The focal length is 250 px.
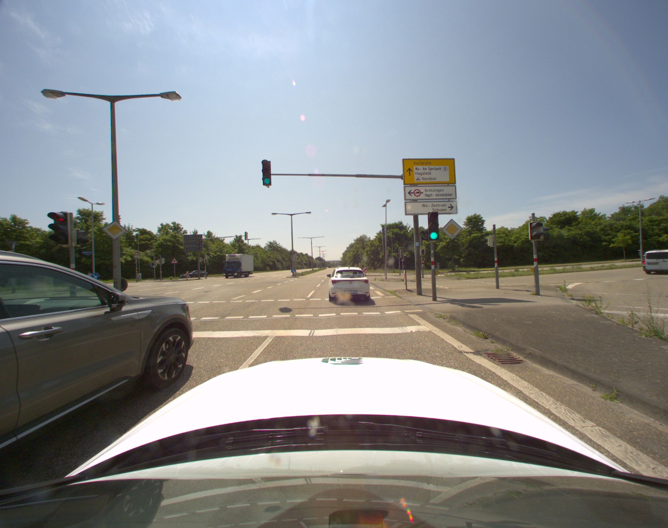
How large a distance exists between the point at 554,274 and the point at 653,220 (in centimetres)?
5866

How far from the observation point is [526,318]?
234 inches

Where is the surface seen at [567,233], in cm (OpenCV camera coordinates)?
(4738, -582, 5173)

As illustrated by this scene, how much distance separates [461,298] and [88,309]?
10761 mm

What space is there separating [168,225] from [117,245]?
58.5 ft

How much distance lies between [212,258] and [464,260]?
55.5 meters

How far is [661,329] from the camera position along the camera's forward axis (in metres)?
4.65

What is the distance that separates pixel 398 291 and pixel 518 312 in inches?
251

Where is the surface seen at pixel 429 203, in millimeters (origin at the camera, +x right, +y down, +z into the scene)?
(4341, -2768, 11920)

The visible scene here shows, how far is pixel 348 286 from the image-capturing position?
9.65 meters

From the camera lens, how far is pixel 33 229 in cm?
3891

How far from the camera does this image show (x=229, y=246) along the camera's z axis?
69.8m

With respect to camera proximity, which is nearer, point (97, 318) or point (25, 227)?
point (97, 318)

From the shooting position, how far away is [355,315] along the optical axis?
24.8 feet

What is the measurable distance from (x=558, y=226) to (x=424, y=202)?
65.4m

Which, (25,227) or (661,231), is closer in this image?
(25,227)

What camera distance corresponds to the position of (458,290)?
13.2 m

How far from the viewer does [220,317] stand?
25.1 ft

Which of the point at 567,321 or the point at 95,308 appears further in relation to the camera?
the point at 567,321

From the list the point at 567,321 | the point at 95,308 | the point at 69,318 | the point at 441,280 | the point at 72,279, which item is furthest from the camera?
the point at 441,280

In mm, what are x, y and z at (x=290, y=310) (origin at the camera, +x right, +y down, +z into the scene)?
(-1645, 1622, 8527)

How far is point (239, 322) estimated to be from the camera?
6.85 meters

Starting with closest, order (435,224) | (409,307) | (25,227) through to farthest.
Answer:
(409,307)
(435,224)
(25,227)
